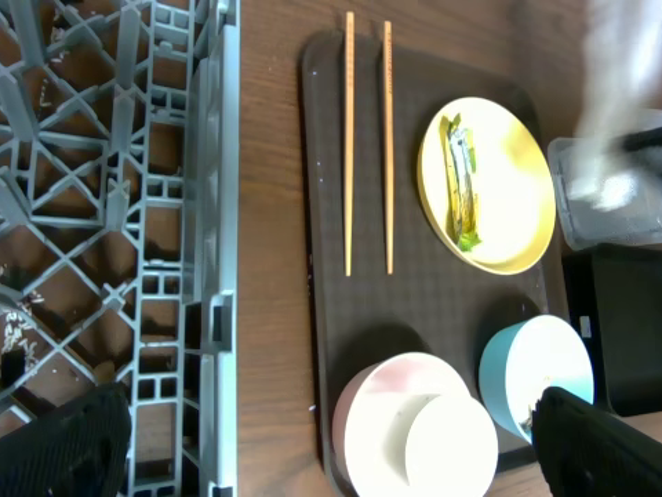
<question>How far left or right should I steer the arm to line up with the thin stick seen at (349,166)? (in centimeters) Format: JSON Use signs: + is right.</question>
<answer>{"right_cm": 1.5}</answer>
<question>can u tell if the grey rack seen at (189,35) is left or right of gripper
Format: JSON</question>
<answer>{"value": "left"}</answer>
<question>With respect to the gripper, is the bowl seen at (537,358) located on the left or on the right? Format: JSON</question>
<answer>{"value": "right"}</answer>
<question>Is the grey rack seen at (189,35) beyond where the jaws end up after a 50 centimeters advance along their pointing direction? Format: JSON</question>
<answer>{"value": false}</answer>
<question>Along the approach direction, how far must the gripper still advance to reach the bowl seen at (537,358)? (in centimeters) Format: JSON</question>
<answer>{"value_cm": 26.8}</answer>
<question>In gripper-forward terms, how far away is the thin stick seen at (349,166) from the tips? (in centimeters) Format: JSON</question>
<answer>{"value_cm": 31.4}</answer>
